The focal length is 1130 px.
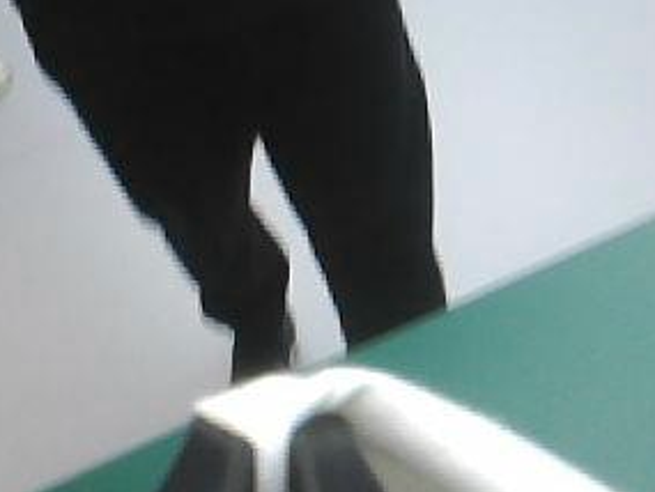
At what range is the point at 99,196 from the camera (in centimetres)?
228.3

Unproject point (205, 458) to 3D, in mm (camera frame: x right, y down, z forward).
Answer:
(-11, 19, 105)

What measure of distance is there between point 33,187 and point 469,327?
176.1cm

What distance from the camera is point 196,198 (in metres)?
1.114

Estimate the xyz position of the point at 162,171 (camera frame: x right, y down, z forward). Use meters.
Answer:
(-0.156, -0.071, 1.062)

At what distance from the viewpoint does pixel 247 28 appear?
89.2cm

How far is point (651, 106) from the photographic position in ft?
6.560

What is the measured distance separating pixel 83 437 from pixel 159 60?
41.83 inches

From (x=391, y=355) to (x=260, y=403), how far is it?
0.634m

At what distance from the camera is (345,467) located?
4.06 inches

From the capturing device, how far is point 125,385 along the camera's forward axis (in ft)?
6.237

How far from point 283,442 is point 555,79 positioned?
207.0cm

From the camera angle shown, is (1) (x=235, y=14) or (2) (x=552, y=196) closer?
(1) (x=235, y=14)

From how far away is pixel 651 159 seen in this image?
1899mm

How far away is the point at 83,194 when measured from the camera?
230.1cm

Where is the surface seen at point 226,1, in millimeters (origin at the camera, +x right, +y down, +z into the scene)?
(-78, -189, 865)

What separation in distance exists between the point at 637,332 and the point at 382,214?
456 millimetres

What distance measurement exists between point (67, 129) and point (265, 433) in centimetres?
245.7

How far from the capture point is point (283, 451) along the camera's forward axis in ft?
0.360
